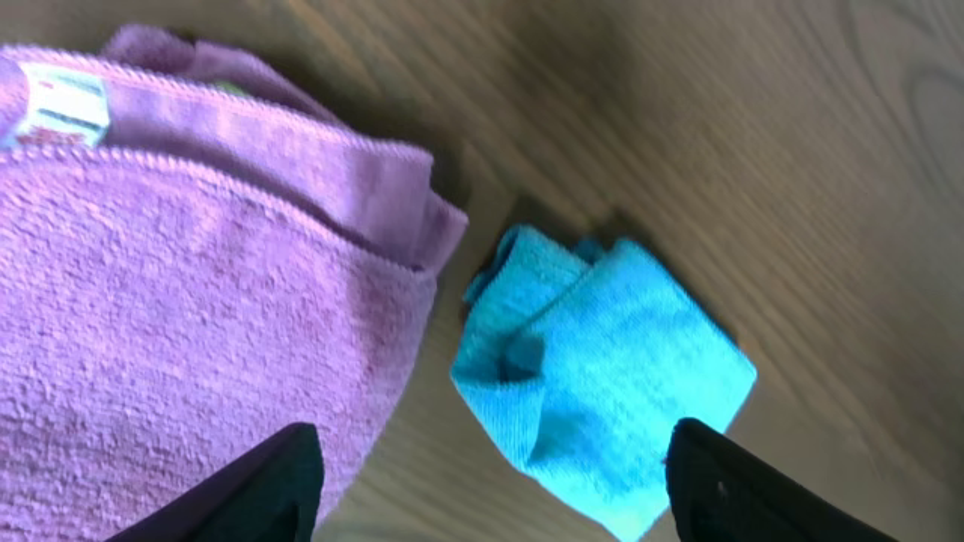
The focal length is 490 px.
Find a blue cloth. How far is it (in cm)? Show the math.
Location: (597, 359)
Endpoints: (513, 466), (663, 268)
Apparent span = sqrt((663 - 513)^2 + (466 - 268)^2) = 248 px
Actual span: about 12.4 cm
Depth = focal length * actual span / apparent span = 490 * 12.4 / 248 = 24.5 cm
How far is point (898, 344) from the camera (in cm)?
37.0
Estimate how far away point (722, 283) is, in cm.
31.1
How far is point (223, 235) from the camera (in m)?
0.158
